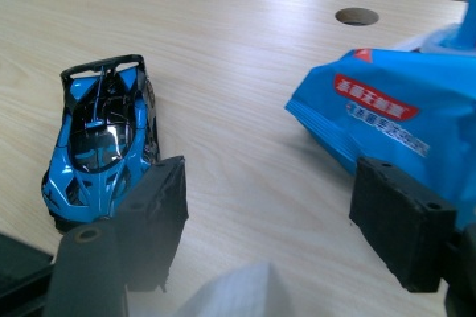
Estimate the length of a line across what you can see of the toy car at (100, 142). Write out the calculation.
Physical size ≈ 6.5 cm
Endpoints: (56, 147), (156, 138)
Size in the image = √((156 − 56)² + (147 − 138)²) = 100 px
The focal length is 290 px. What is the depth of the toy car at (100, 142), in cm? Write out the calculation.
Distance = focal length × physical size ÷ size in the image = 290 × 6.5 ÷ 100 = 18.9 cm
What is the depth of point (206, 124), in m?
0.229
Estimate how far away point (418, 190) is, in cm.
7.3
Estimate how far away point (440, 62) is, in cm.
13.2
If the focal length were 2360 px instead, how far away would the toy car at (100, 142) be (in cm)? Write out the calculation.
Distance = focal length × physical size ÷ size in the image = 2360 × 6.5 ÷ 100 = 153.4 cm
